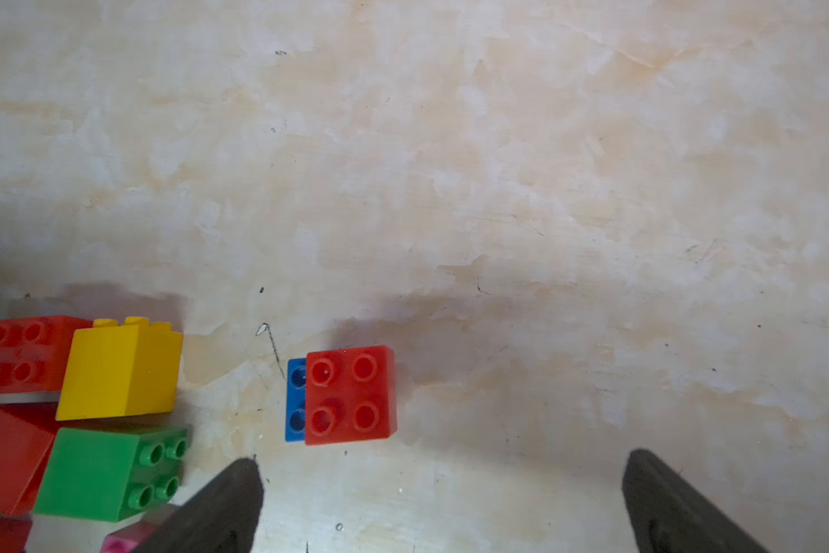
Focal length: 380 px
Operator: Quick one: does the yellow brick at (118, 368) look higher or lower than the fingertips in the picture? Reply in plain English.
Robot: In the picture, the yellow brick at (118, 368) appears higher than the fingertips.
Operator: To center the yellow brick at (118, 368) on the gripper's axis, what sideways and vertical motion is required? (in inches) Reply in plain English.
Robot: Aligning the claw with the yellow brick at (118, 368) in the gripper's own frame takes 6.0 in to the left and 1.3 in down.
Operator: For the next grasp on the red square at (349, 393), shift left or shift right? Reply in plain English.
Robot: To line up with the red square at (349, 393), the gripper must shift left.
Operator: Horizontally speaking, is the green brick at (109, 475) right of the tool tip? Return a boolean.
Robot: False
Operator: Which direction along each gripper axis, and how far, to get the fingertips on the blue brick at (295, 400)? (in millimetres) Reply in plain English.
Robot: In the end effector's frame, the offset from the fingertips to the blue brick at (295, 400) is 64 mm to the left, 34 mm down and 57 mm forward.
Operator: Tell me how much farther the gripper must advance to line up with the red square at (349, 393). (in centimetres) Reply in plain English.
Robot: Projected onto the approach axis, the distance from the fingertips to the red square at (349, 393) comes to 4.6 cm.
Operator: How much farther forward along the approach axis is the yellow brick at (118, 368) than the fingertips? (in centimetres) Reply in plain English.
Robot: The fingertips would draw even with the yellow brick at (118, 368) after a forward move of 7.3 cm.
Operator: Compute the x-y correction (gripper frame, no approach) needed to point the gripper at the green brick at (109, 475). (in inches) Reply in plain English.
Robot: The sideways and vertical offset from the gripper's axis to the green brick at (109, 475) is 5.7 in to the left and 2.4 in down.
